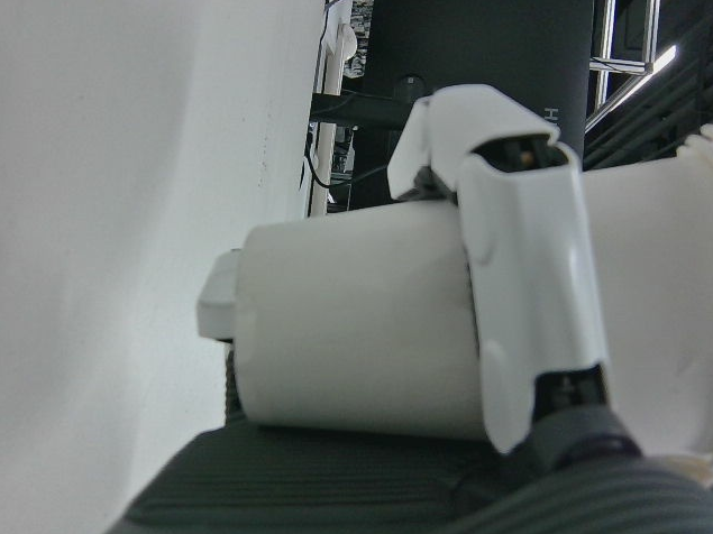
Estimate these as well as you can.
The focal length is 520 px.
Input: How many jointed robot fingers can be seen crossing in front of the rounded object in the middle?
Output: Just one finger
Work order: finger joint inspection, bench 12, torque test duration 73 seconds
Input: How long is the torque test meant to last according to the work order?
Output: The torque test is meant to last 73 seconds.
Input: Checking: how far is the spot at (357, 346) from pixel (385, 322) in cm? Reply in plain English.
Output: The direct distance between the spot at (357, 346) and pixel (385, 322) works out to 0.6 centimeters.
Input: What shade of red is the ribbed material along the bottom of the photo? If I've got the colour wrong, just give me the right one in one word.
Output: Black
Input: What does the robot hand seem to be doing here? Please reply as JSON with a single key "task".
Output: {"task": "holding a smooth, rounded object"}
